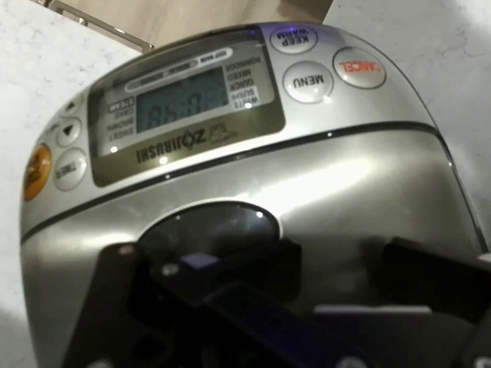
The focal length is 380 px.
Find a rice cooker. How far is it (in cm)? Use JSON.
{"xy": [256, 137], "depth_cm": 14.8}
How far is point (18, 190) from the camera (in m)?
0.36
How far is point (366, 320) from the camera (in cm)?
9.2
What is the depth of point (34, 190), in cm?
17.3
